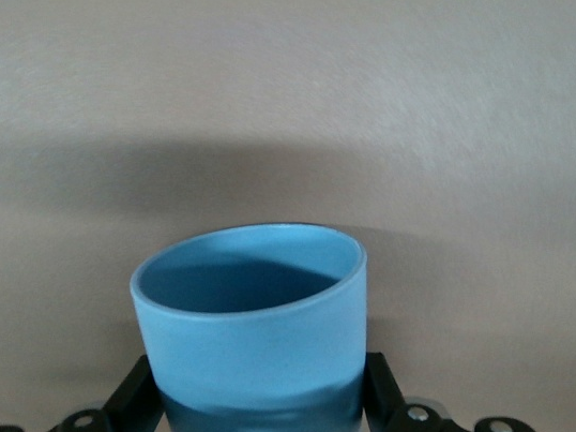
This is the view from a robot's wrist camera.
<question>Give me the range from the camera to the spot at pixel (x=378, y=425). A rough figure will do. Tell me briefly.</question>
<answer>Close to 0.13 m.</answer>
<question>Find the cup and give the pixel. Write "None" for anything that's not in the picture.</question>
<answer>(x=252, y=318)</answer>
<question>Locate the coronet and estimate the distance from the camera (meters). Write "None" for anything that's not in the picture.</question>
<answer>None</answer>
<question>distance camera the spot at pixel (x=382, y=324)
A rough figure will do. Tell me briefly.</question>
<answer>Looks like 0.17 m.</answer>
